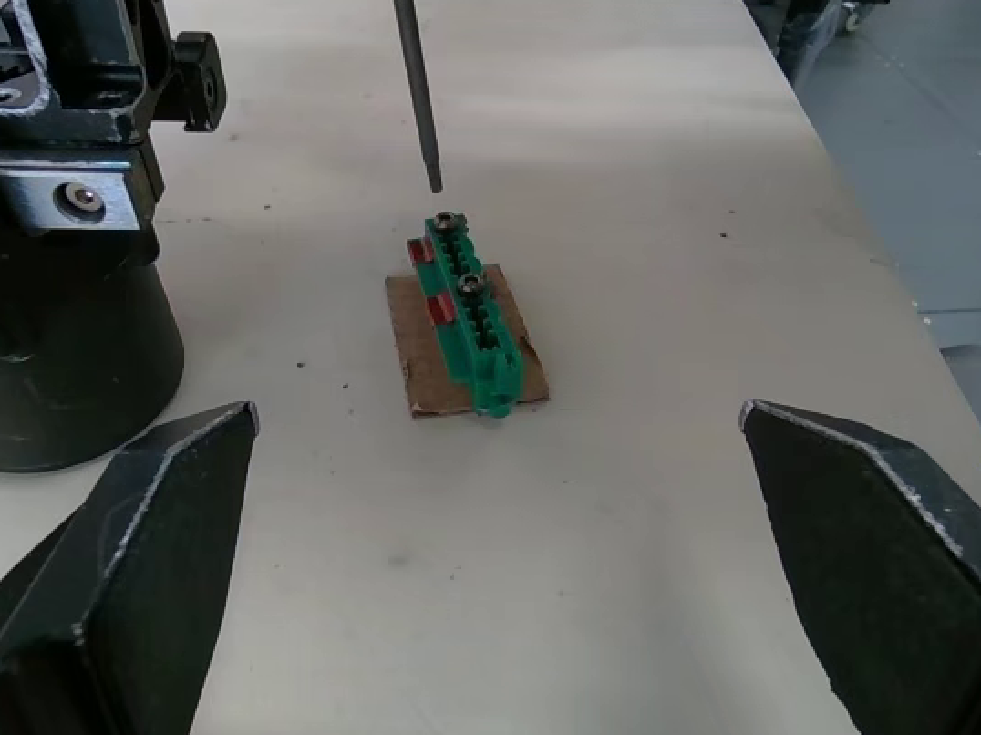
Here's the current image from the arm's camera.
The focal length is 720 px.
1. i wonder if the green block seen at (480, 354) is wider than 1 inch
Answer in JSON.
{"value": false}
